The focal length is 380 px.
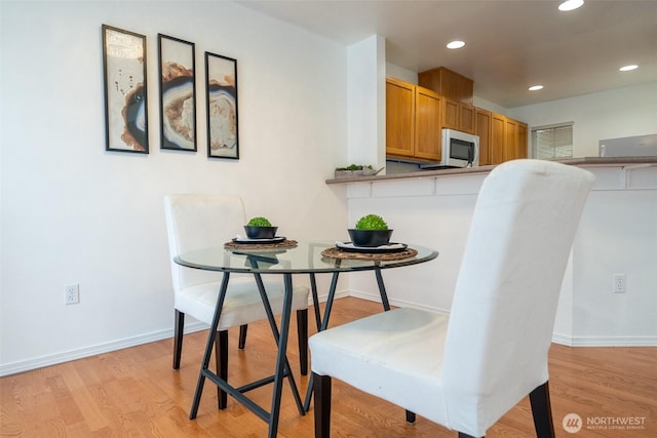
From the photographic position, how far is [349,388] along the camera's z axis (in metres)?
1.79

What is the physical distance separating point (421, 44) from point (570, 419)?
323 cm

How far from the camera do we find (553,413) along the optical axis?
1.55m

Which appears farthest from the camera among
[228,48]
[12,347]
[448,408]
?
[228,48]

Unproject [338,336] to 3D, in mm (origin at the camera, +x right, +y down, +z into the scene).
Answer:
(28, 343, 1108)

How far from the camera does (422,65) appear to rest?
4.20 metres

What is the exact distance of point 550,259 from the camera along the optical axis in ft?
2.77

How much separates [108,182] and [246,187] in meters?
0.94

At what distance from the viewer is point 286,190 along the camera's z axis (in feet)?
10.4

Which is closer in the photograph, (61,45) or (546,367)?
(546,367)

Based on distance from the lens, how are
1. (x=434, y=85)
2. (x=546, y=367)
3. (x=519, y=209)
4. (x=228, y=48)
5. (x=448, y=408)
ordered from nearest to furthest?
(x=519, y=209) → (x=448, y=408) → (x=546, y=367) → (x=228, y=48) → (x=434, y=85)

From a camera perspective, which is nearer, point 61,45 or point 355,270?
point 355,270

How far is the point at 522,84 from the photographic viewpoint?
4.91 metres

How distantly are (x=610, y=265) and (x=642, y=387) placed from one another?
77 cm

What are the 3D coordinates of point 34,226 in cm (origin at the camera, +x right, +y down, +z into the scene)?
(-157, 4, 204)

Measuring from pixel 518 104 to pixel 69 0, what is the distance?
19.0 ft

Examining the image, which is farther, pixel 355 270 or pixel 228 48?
pixel 228 48

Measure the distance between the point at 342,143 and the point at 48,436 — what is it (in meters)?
2.91

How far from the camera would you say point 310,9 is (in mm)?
2924

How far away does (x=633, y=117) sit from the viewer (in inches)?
196

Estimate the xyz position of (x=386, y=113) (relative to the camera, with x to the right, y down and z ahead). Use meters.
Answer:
(0.56, -1.01, 3.65)

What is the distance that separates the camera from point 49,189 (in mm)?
2084

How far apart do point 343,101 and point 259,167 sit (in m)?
1.16
